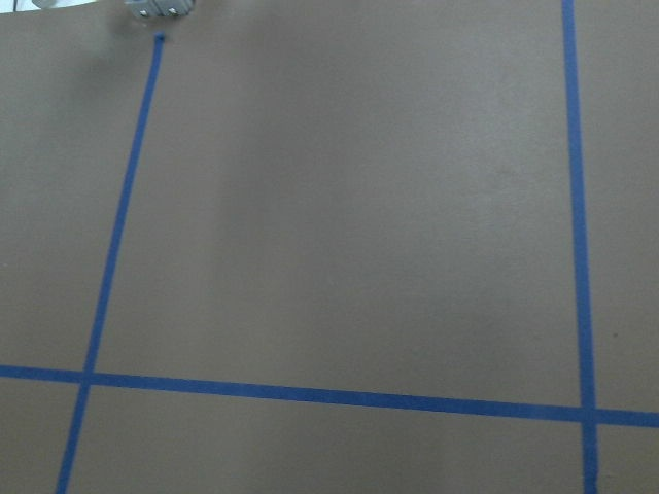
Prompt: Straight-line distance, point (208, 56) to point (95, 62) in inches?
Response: 5.1

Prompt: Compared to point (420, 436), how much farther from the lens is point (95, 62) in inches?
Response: 6.3

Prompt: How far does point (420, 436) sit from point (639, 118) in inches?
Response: 12.2

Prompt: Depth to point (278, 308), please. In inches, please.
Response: 15.4

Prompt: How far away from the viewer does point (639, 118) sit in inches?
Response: 15.2

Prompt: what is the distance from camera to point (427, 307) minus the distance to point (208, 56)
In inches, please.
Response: -4.3

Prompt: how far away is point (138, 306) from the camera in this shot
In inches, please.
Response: 16.2

